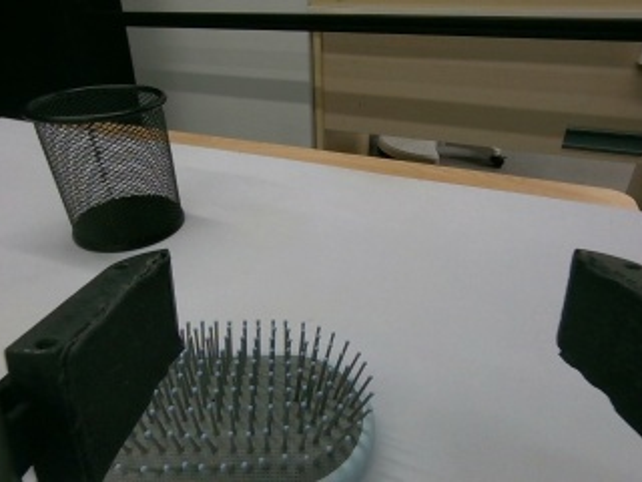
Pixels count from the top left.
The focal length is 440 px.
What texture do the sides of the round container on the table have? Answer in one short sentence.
The sides are made of an open, see-through mesh.
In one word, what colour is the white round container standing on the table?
Black
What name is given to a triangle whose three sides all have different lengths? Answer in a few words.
A scalene triangle
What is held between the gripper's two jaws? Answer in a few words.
Nothing, the jaws are open
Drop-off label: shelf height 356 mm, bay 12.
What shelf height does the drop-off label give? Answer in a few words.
356 mm
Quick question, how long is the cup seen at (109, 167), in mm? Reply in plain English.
Best guess, 125 mm.
